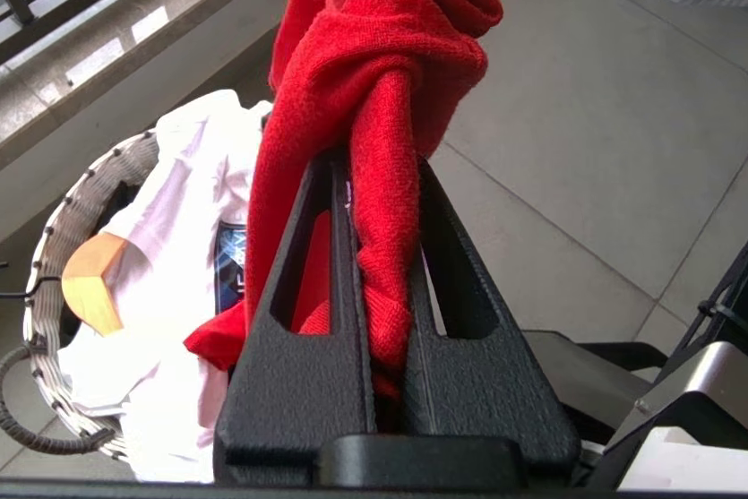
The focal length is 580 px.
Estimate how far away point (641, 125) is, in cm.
116.5
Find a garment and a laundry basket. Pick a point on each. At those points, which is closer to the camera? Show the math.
Garment: pixel (140, 382), depth ≈ 58.2 cm
Laundry basket: pixel (120, 168), depth ≈ 70.5 cm
Compare the depths: 58.2 < 70.5
Closer: garment
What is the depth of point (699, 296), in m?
1.010
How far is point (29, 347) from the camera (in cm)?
59.2
